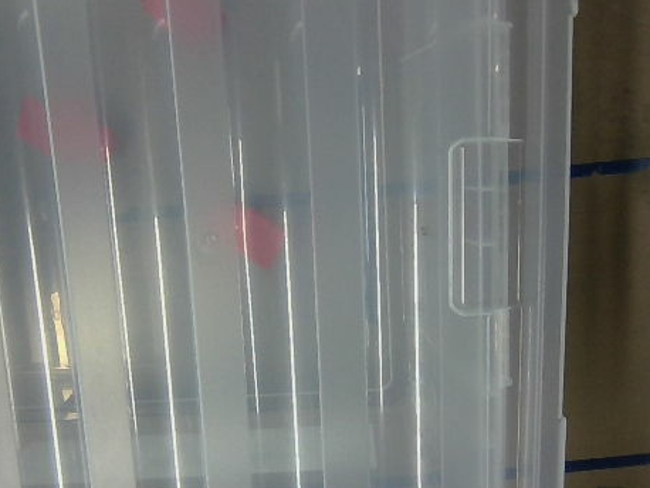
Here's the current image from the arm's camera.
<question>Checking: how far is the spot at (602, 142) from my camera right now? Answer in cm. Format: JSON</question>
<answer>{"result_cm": 48.6}</answer>
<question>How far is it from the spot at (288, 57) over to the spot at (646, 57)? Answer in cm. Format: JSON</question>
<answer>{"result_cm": 26.6}</answer>
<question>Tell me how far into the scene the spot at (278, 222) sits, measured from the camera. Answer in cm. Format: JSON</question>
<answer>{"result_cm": 42.1}</answer>
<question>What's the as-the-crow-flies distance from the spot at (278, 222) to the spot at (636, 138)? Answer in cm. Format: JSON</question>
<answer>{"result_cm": 27.7}</answer>
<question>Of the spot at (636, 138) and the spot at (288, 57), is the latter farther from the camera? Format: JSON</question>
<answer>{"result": false}</answer>
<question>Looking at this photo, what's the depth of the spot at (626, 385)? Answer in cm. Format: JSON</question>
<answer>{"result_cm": 51.5}</answer>
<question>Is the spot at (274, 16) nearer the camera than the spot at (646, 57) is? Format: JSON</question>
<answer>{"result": true}</answer>
